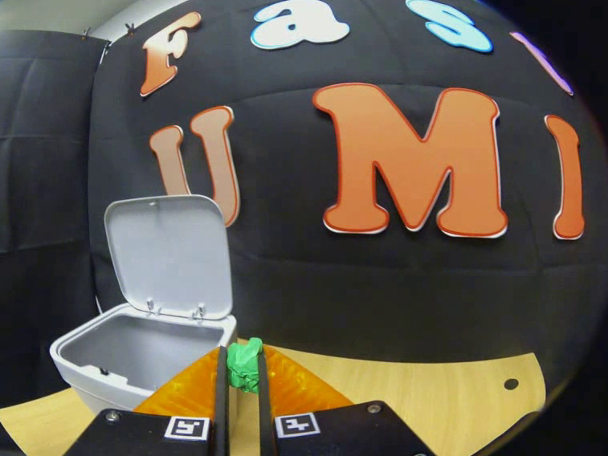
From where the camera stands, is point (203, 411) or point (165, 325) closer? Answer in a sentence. Point (203, 411) is closest.
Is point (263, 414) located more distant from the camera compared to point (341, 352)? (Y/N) N
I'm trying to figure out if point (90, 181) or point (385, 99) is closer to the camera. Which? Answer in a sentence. Point (385, 99) is the nearer one.
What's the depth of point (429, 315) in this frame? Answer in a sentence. Point (429, 315) sits about 47.1cm away.
